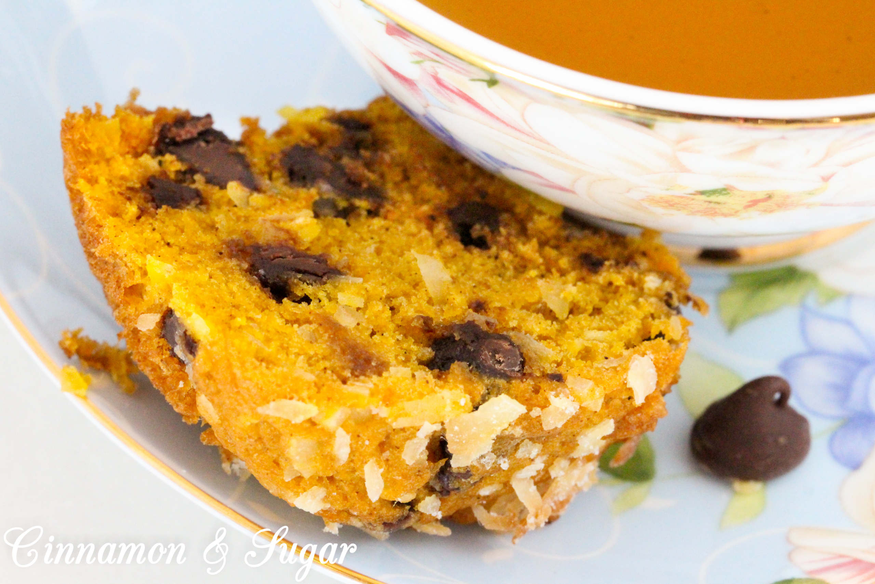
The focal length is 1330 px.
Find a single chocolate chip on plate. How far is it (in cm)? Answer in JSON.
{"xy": [752, 432], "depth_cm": 13.0}
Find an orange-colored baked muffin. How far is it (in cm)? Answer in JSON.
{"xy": [372, 312], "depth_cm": 11.8}
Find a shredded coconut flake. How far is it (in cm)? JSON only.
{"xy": [480, 428], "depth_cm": 11.2}
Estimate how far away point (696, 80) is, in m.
0.114
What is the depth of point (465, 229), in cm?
13.0
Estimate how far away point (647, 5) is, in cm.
11.8
